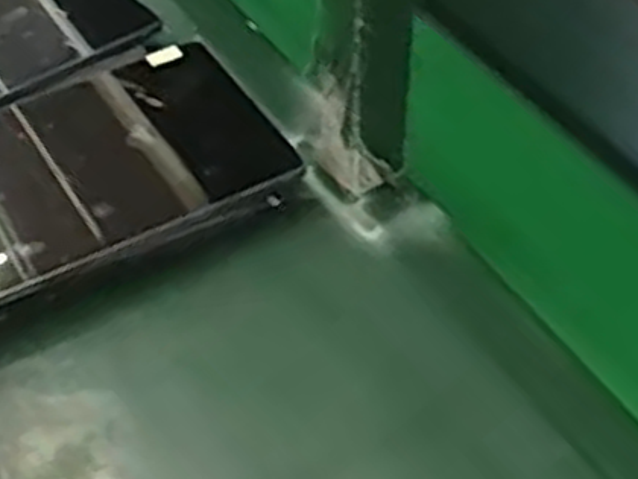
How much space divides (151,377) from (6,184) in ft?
0.513

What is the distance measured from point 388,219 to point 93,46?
0.239 meters

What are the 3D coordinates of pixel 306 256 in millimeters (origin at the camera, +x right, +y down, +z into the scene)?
(-8, 10, 686)

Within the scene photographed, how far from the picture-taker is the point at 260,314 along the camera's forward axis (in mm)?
660

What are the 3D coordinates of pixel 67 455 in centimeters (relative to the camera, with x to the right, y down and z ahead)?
(-13.1, 11.2, 59.3)

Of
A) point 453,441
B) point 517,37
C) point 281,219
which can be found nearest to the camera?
point 453,441

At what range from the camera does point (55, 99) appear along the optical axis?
73.4 cm

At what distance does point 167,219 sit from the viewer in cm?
68.3

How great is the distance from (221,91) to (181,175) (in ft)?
0.282

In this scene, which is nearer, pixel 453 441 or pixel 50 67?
pixel 453 441

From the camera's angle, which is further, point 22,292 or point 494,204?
point 494,204

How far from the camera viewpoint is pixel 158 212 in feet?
2.257

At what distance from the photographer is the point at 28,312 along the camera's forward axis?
63.8 cm

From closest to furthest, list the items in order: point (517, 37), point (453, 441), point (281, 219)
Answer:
point (453, 441) → point (281, 219) → point (517, 37)

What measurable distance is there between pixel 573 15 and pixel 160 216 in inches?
12.82

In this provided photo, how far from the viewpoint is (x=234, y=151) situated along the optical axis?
0.740 metres

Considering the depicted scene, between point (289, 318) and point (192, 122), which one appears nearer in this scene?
point (289, 318)

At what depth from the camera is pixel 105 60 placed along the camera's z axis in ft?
2.510

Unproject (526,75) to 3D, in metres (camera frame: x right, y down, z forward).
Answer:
(0.149, -0.119, 0.820)

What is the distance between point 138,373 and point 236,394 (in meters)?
0.055

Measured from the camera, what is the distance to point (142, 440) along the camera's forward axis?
60.8 centimetres

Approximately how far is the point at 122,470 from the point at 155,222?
0.523 feet

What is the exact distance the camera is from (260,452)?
2.036 ft
